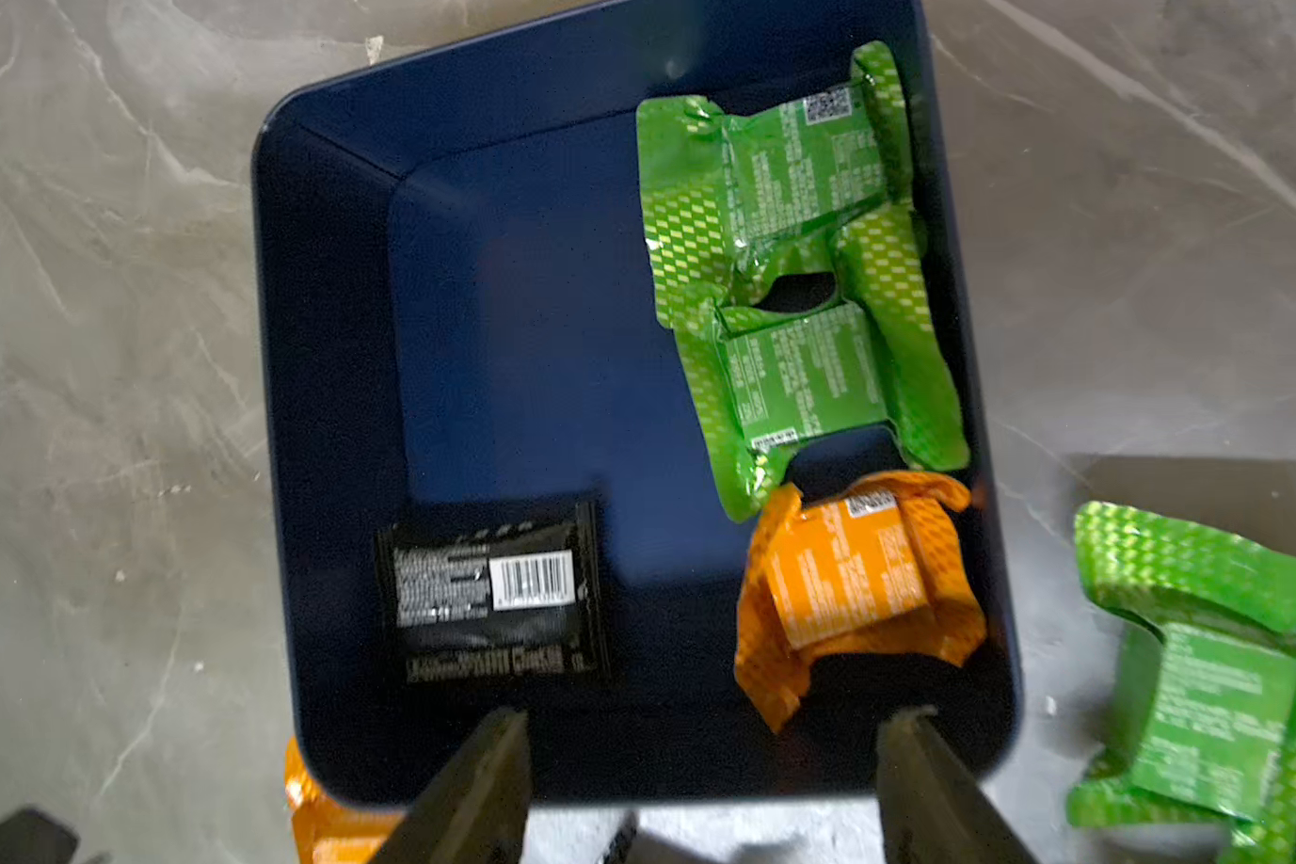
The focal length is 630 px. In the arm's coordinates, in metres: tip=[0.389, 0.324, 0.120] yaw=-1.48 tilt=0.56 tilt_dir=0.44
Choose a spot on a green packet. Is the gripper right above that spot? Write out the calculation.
Green packet: at (776, 194)
Where the gripper would land: (756, 593)
Error right in the picture ≈ 0.006 m
Error up in the picture ≈ 0.109 m
Picture right, in the arm's axes = (cos(yaw), sin(yaw)) = (cos(-1.48), sin(-1.48)) = (0.091, -0.996)
Picture up, in the arm's axes = (-sin(yaw), cos(yaw)) = (0.996, 0.091)
Move = error right × picture right + error up × picture up = 0.006 × (0.091, -0.996) + 0.109 × (0.996, 0.091) = (0.109, 0.004) m
Target = tip + move = (0.389, 0.324) + (0.109, 0.004) = (0.498, 0.328) m
Distance to move = √(0.109² + 0.004²) = 0.109 m
Lined up (within 0.02 m)? 0.109 ≥ 0.02, so no
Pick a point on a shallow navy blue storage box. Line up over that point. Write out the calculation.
Shallow navy blue storage box: at (469, 350)
Where the gripper would land: (756, 593)
Error right in the picture ≈ -0.104 m
Error up in the picture ≈ 0.069 m
Picture right, in the arm's axes = (cos(yaw), sin(yaw)) = (cos(-1.48), sin(-1.48)) = (0.091, -0.996)
Picture up, in the arm's axes = (-sin(yaw), cos(yaw)) = (0.996, 0.091)
Move = error right × picture right + error up × picture up = -0.104 × (0.091, -0.996) + 0.069 × (0.996, 0.091) = (0.059, 0.110) m
Target = tip + move = (0.389, 0.324) + (0.059, 0.110) = (0.448, 0.434) m
Distance to move = √(0.059² + 0.110²) = 0.125 m
Lined up to begin with (within 0.02 m)? 0.125 ≥ 0.02, so no
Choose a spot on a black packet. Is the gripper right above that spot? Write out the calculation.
Black packet: at (494, 613)
Where the gripper would land: (756, 593)
Error right in the picture ≈ -0.083 m
Error up in the picture ≈ -0.011 m
Picture right, in the arm's axes = (cos(yaw), sin(yaw)) = (cos(-1.48), sin(-1.48)) = (0.091, -0.996)
Picture up, in the arm's axes = (-sin(yaw), cos(yaw)) = (0.996, 0.091)
Move = error right × picture right + error up × picture up = -0.083 × (0.091, -0.996) + (-0.011) × (0.996, 0.091) = (-0.019, 0.082) m
Target = tip + move = (0.389, 0.324) + (-0.019, 0.082) = (0.370, 0.406) m
Distance to move = √((-0.019)² + 0.082²) = 0.084 m
Lined up (within 0.02 m)? 0.084 ≥ 0.02, so no
